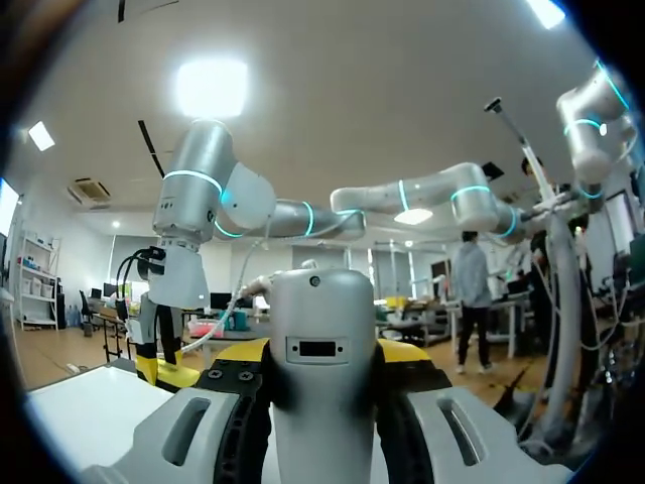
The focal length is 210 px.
The point at (295, 215) appears at a camera distance of 0.5 m.
From the viewpoint of this photo, the point at (448, 318) is 3.8 m away.
The camera is separated from the point at (440, 114) by 1.7 m.
In this image, the depth of the point at (251, 96) is roughly 1.5 m.
